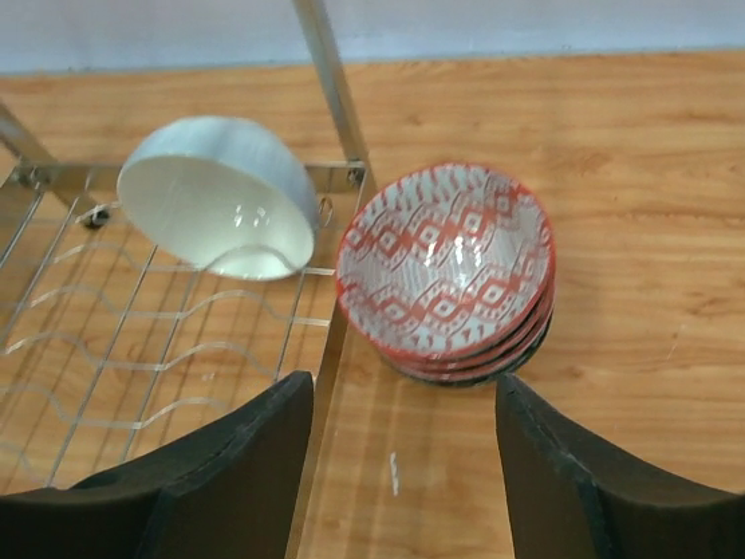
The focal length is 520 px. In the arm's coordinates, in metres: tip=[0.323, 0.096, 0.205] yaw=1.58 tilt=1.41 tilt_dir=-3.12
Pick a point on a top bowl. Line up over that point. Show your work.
Top bowl: at (445, 262)
Where the gripper would land: (450, 514)
Gap right in the image ≈ 0.005 m
Gap up in the image ≈ 0.139 m
Image right, in the arm's axes = (cos(yaw), sin(yaw)) = (cos(1.58), sin(1.58)) = (-0.009, 1.000)
Image up, in the arm's axes = (-sin(yaw), cos(yaw)) = (-1.000, -0.009)
Move = gap right × image right + gap up × image up = 0.005 × (-0.009, 1.000) + 0.139 × (-1.000, -0.009) = (-0.139, 0.004) m
Goal = tip + move = (0.323, 0.096) + (-0.139, 0.004) = (0.184, 0.100) m
Length of the move = √((-0.139)² + 0.004²) = 0.139 m
Lined up already (within 0.02 m)? 0.139 ≥ 0.02, so no
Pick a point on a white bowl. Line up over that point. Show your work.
White bowl: at (212, 187)
Where the gripper would land: (450, 514)
Gap right in the image ≈ -0.128 m
Gap up in the image ≈ 0.163 m
Image right, in the arm's axes = (cos(yaw), sin(yaw)) = (cos(1.58), sin(1.58)) = (-0.009, 1.000)
Image up, in the arm's axes = (-sin(yaw), cos(yaw)) = (-1.000, -0.009)
Move = gap right × image right + gap up × image up = -0.128 × (-0.009, 1.000) + 0.163 × (-1.000, -0.009) = (-0.162, -0.129) m
Goal = tip + move = (0.323, 0.096) + (-0.162, -0.129) = (0.161, -0.033) m
Length of the move = √((-0.162)² + (-0.129)²) = 0.207 m
Lined up already (within 0.02 m)? 0.207 ≥ 0.02, so no
